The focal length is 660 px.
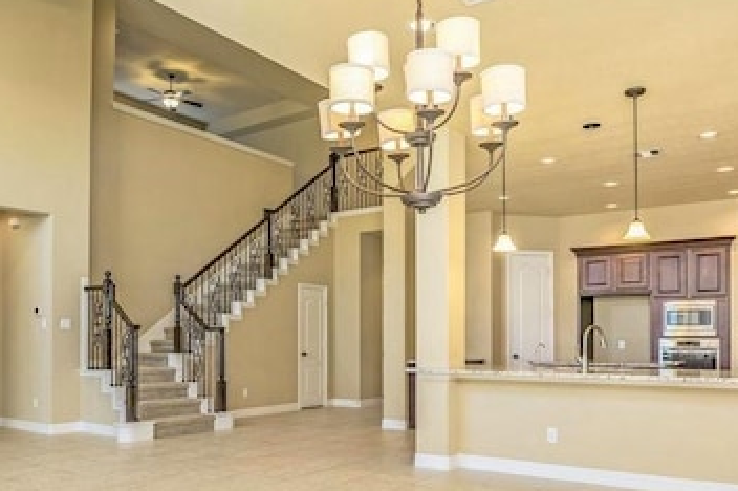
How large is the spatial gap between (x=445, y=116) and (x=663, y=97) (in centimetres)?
295

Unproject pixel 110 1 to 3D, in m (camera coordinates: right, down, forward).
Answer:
(-3.48, -3.22, 9.10)

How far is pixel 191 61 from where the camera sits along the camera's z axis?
11.1 metres

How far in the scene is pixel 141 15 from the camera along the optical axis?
948 centimetres

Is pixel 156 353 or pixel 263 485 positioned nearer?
pixel 263 485

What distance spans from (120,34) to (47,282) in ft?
14.0

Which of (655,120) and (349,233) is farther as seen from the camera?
(349,233)

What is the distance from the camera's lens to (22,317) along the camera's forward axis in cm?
808

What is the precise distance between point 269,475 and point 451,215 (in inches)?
110

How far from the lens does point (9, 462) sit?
19.1 ft

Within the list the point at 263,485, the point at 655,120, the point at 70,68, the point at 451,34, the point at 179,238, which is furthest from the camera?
the point at 179,238

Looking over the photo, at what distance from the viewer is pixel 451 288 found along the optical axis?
5918 millimetres

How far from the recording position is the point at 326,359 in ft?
36.7

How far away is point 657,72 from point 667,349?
217 inches

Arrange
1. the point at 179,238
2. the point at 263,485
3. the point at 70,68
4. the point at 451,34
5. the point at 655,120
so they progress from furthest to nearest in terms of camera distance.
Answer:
the point at 179,238 > the point at 70,68 > the point at 655,120 > the point at 263,485 > the point at 451,34

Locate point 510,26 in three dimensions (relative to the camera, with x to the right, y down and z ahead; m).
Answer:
(0.86, -1.32, 4.25)

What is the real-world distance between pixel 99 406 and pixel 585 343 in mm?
6769

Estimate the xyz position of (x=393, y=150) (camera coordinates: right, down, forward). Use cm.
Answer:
(14, -55, 402)

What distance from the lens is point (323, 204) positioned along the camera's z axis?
457 inches

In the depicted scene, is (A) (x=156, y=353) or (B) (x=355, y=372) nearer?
(A) (x=156, y=353)

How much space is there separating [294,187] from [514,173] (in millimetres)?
5540

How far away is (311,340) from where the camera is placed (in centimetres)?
1092

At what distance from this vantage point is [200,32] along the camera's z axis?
984 cm
